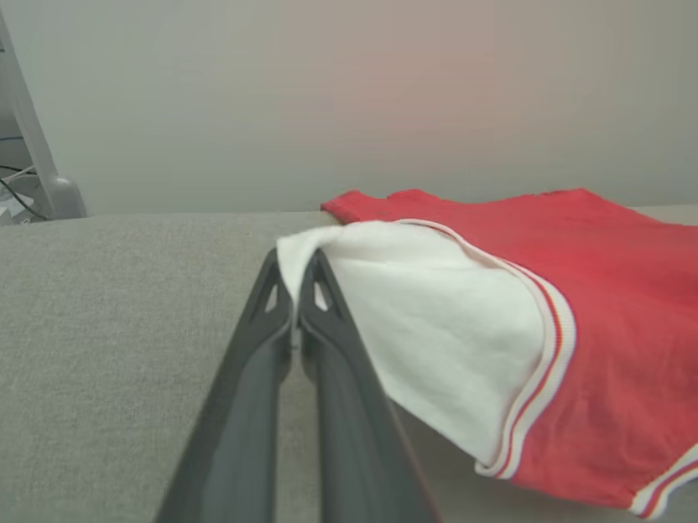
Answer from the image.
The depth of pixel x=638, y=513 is 0.208 meters.
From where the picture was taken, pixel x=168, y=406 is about 0.222 meters away.
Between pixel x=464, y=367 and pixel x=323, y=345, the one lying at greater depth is pixel x=464, y=367.
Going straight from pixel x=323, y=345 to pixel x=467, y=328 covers 0.074 meters.
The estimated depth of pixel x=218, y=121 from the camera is 0.508 meters.
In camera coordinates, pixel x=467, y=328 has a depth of 0.138 meters.
